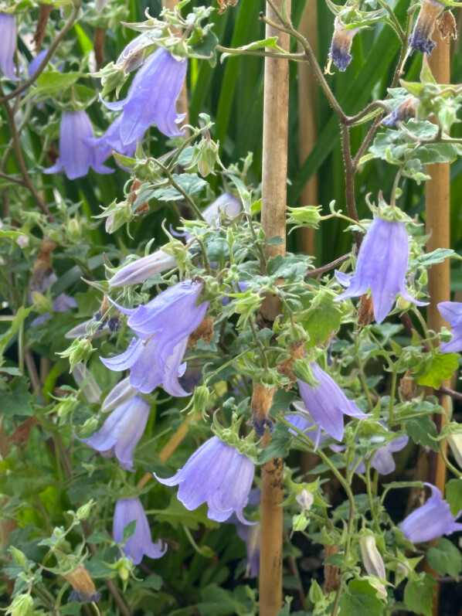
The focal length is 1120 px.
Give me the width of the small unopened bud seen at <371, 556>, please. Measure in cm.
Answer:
0.7
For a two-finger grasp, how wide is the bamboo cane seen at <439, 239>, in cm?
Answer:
0.9
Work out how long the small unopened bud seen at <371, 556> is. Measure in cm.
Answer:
2.5
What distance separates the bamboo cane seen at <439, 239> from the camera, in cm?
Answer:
51.2
